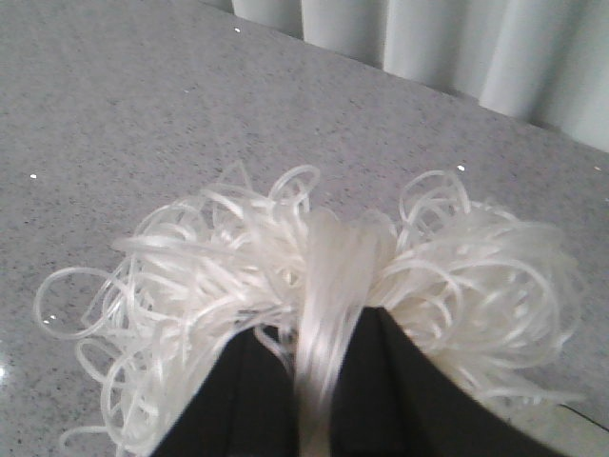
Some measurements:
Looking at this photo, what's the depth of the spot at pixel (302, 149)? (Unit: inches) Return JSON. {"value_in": 20.8}
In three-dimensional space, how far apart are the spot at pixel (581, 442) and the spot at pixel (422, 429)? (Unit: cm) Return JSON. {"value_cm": 29.1}
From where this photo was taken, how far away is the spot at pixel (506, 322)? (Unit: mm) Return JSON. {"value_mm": 144}
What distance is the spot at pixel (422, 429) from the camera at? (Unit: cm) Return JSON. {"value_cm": 7.0}
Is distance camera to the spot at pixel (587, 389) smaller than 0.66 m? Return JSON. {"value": true}
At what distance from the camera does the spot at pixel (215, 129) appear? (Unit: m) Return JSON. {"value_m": 0.558}
